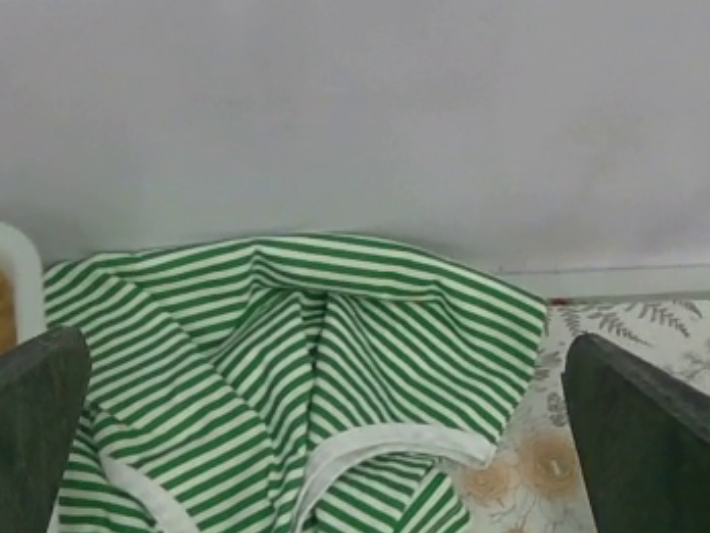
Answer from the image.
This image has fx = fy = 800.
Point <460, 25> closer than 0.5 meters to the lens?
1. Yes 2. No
1
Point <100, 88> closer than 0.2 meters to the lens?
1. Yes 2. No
2
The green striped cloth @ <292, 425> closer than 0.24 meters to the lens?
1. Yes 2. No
2
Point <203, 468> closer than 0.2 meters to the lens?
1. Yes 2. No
2
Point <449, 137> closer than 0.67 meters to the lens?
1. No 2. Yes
2
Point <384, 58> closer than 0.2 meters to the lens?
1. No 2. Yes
1
